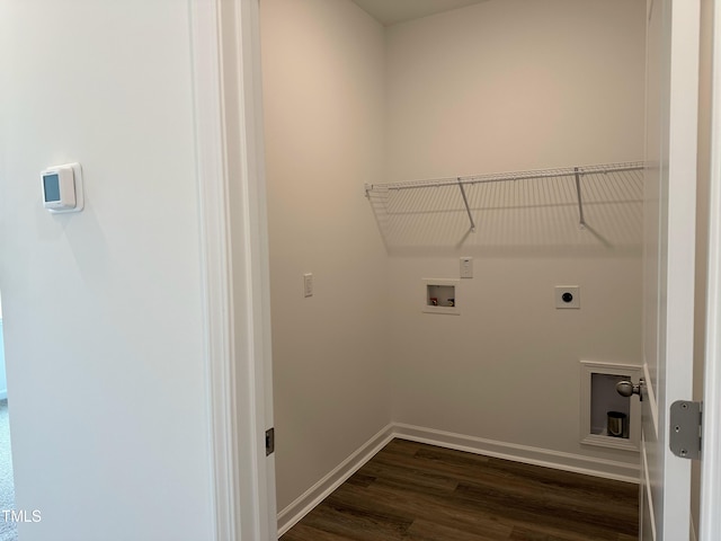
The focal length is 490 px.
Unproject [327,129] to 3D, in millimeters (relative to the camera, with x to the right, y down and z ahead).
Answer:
(-182, -774, 2668)

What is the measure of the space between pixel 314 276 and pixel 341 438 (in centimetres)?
100

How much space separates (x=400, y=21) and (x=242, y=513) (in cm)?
302

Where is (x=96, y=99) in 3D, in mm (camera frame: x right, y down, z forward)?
(-669, -432, 1233)

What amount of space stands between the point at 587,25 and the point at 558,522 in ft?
8.47

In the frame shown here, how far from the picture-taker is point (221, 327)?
3.35 feet

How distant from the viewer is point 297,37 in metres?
2.40

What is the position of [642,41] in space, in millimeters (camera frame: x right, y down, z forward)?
(1458, -1184, 2518)

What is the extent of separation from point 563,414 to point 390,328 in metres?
1.19

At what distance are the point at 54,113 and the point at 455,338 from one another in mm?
2471

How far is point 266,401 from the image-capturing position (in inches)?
44.4

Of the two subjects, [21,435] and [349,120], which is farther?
[349,120]

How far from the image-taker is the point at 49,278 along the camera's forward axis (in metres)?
1.40

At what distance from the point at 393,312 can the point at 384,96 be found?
145 cm

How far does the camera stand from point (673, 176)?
0.74 meters

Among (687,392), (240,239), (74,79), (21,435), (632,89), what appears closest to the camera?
(687,392)

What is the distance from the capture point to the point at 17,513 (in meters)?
1.61

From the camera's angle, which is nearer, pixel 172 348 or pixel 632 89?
pixel 172 348

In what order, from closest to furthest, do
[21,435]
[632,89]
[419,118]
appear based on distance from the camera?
[21,435] → [632,89] → [419,118]

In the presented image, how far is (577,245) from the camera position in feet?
9.04

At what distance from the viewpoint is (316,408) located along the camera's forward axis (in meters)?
2.61

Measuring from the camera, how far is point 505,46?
284 cm

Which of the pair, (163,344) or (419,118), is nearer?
(163,344)
